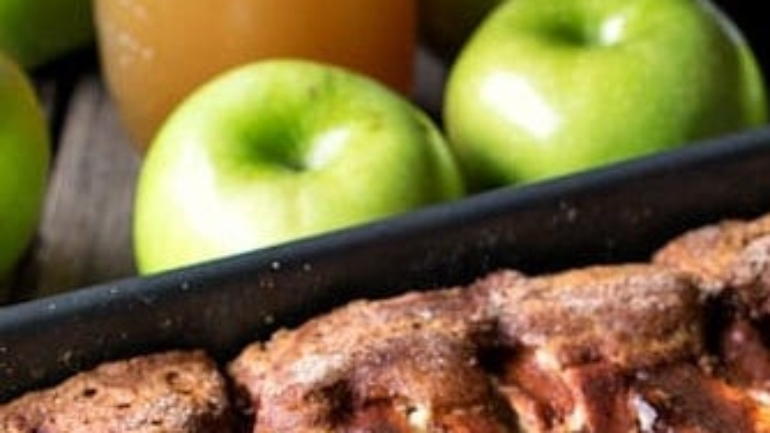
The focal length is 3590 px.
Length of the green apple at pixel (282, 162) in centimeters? 7.3 centimetres
